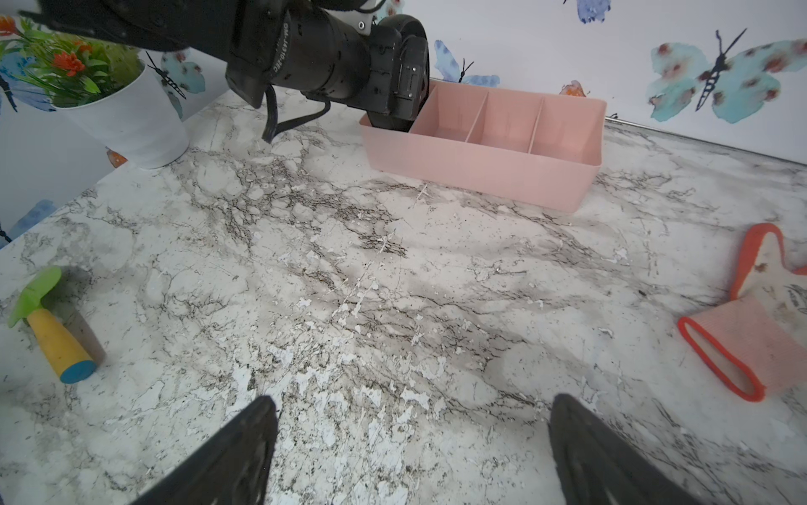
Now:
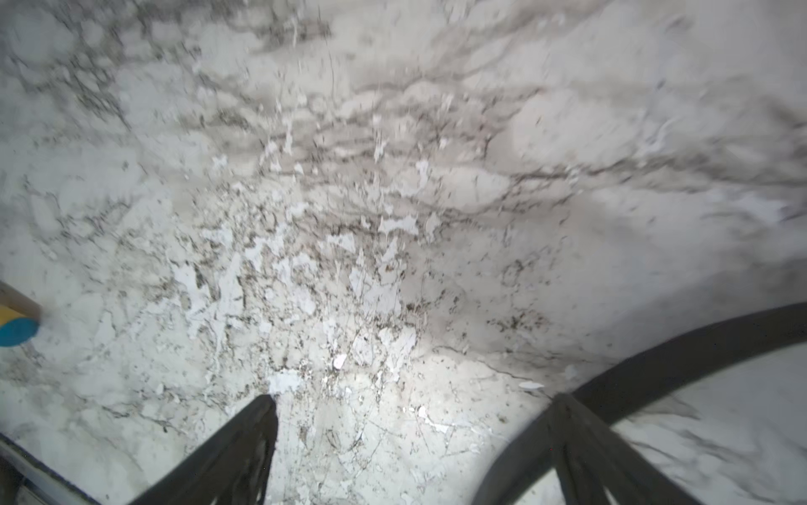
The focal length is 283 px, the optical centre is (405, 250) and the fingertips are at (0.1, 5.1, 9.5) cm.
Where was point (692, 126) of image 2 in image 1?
[613, 401]
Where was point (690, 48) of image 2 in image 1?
[612, 350]
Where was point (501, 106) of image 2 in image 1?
[499, 341]
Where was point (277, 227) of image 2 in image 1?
[327, 365]
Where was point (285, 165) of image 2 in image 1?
[349, 323]
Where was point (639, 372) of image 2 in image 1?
out of view
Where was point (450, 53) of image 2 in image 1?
[474, 296]
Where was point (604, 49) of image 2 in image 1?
[564, 331]
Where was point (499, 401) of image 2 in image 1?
out of view
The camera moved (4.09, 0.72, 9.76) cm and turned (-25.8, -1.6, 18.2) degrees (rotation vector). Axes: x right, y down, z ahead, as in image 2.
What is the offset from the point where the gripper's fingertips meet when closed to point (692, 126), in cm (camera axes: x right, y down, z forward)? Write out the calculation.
Match in image 1: (613, 401)
Lens distortion: small, but non-square pixels can throw off triangulation
Depth by eye ≈ 15.0 cm
Right of the camera ≈ 15.3 cm
Down from the camera ≈ -6.2 cm
From the fingertips = (right, down, depth) - fingertips = (15.3, -6.2, 15.0) - (0.1, 5.1, 9.5) = (15.2, -11.3, 5.5) cm
If I closed now, would that point be between the fingertips? no
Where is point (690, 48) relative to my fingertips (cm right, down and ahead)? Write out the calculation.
Match in image 1: (612, 350)
Lens distortion: small, but non-square pixels can throw off triangulation
Depth by eye ≈ 15.2 cm
Right of the camera ≈ 15.4 cm
Down from the camera ≈ -10.2 cm
From the fingertips = (right, down, depth) - fingertips = (15.4, -10.2, 15.2) - (0.1, 5.1, 9.5) = (15.3, -15.3, 5.7) cm
If I closed now, would that point be between the fingertips? no
